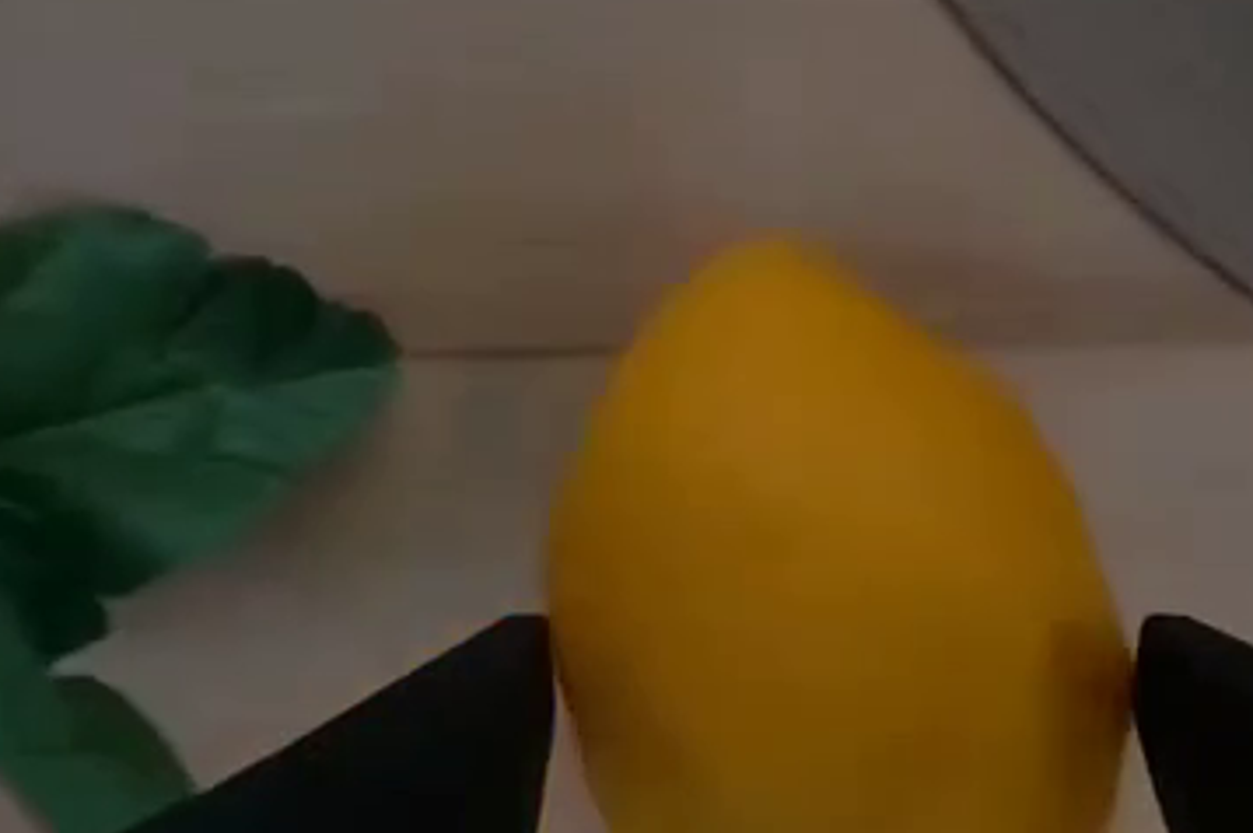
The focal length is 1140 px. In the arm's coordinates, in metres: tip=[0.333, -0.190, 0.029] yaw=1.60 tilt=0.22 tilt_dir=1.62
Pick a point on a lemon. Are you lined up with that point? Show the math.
Lemon: at (831, 666)
Going straight down, the gripper lands at: (857, 673)
Offset right in the image ≈ -0.005 m
Offset up in the image ≈ 0.006 m
Image right, in the arm's axes = (cos(yaw), sin(yaw)) = (cos(1.60), sin(1.60)) = (-0.029, 1.000)
Image up, in the arm's axes = (-sin(yaw), cos(yaw)) = (-1.000, -0.029)
Move = offset right × image right + offset up × image up = -0.005 × (-0.029, 1.000) + 0.006 × (-1.000, -0.029) = (-0.006, -0.005) m
Target = tip + move = (0.333, -0.190) + (-0.006, -0.005) = (0.327, -0.195) m
Length of the move = √((-0.006)² + (-0.005)²) = 0.008 m
Lined up (within 0.02 m)? 0.008 < 0.02, so yes
